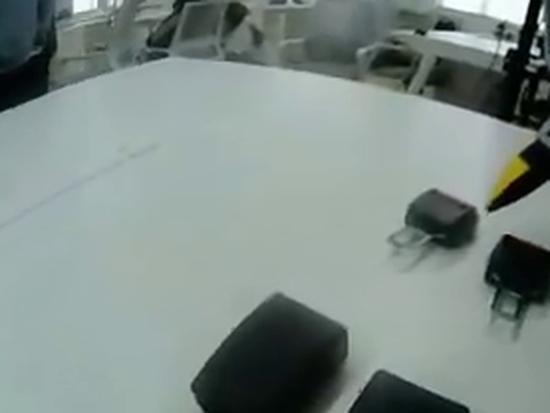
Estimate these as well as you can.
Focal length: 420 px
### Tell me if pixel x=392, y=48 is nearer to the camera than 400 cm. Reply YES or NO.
YES.

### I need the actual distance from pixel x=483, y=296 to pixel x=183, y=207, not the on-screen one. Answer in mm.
267 mm

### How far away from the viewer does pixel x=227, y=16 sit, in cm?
Looks like 301.3 cm.

